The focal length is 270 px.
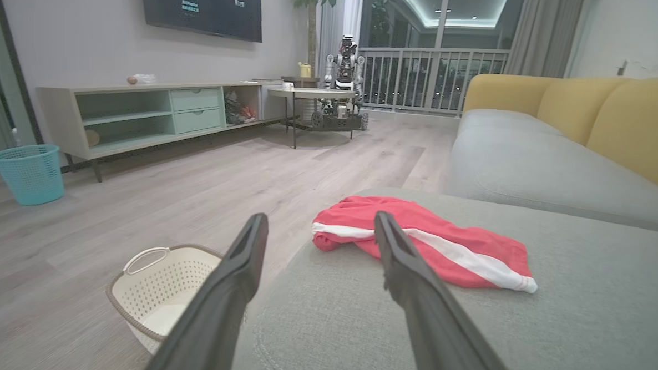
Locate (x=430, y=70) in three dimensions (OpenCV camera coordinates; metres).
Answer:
(1.457, -1.644, 3.910)

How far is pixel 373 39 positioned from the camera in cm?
418.3

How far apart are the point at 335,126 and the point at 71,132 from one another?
2.29 meters

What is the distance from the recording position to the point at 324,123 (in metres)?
3.13

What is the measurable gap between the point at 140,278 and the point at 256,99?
221.4 centimetres

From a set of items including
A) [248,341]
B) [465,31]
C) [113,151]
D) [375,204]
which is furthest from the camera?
[465,31]

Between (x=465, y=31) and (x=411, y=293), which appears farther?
(x=465, y=31)

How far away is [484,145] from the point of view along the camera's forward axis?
43.38 inches

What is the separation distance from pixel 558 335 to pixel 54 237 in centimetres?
147.6

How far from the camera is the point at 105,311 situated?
68.7cm

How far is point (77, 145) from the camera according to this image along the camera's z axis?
1.38 meters

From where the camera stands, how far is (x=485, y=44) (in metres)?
3.54

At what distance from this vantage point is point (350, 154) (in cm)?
225.0

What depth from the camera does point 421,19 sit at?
12.472 ft

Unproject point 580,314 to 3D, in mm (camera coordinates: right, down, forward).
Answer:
(255, 132, 276)

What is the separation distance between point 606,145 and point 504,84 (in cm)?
160.3

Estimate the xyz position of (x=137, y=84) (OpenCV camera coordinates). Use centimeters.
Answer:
(-124.8, -65.6, 168.0)

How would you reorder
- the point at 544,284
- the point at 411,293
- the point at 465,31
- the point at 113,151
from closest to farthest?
the point at 411,293
the point at 544,284
the point at 113,151
the point at 465,31

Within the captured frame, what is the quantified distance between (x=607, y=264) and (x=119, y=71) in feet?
7.95

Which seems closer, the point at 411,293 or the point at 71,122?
the point at 411,293

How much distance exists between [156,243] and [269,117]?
1.97 meters

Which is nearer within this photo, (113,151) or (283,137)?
(113,151)

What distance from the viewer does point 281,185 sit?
1.58 m
